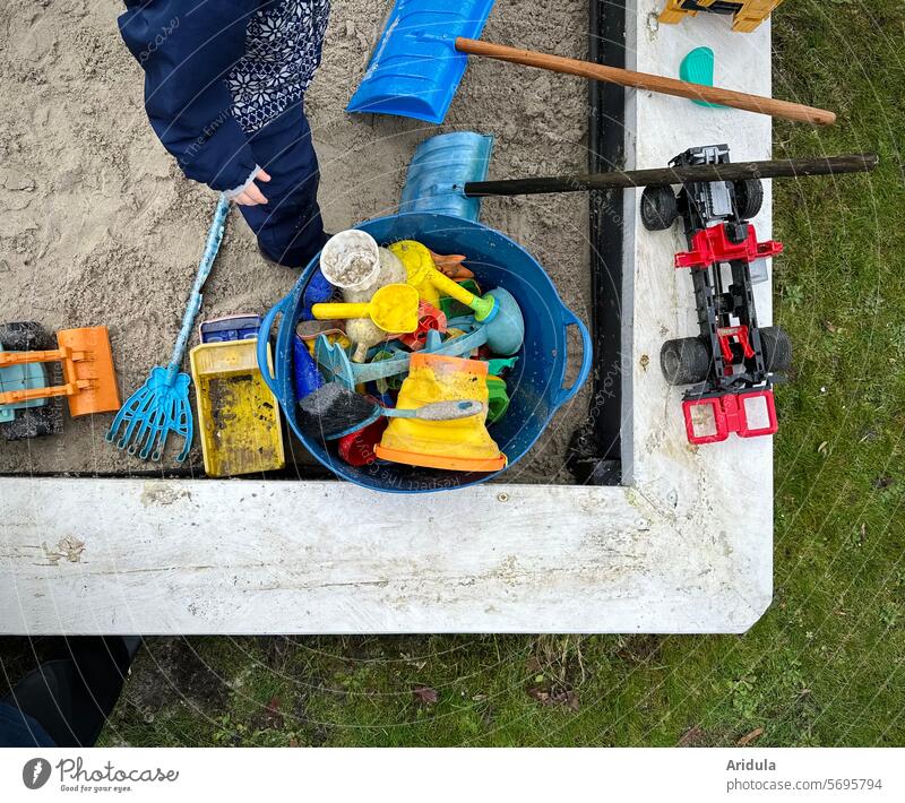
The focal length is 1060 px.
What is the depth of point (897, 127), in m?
1.74
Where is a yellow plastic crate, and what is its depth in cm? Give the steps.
Position in the image: (235, 411)
Edge pixels: (218, 343), (251, 473)
Span in the image = √((251 − 218)² + (473 − 343)²) = 134 px
True span ≈ 18.9 cm
Depth = focal length × true span / span in the image = 1060 × 18.9 / 134 = 149.5 cm
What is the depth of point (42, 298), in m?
1.54
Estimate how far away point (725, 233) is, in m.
1.44
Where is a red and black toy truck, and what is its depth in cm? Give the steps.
Position in the image: (721, 303)
Edge pixels: (703, 147), (741, 437)
Span in the image = √((741 − 703)² + (437 − 147)²) = 292 px
True span ≈ 40.2 cm
Depth = focal length × true span / span in the image = 1060 × 40.2 / 292 = 145.9 cm
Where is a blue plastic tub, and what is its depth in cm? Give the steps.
Position in the image: (520, 382)
Edge pixels: (281, 405), (568, 310)
Span in the image = √((568 − 281)² + (405 − 310)²) = 302 px
True span ≈ 40.8 cm
Depth = focal length × true span / span in the image = 1060 × 40.8 / 302 = 143.2 cm
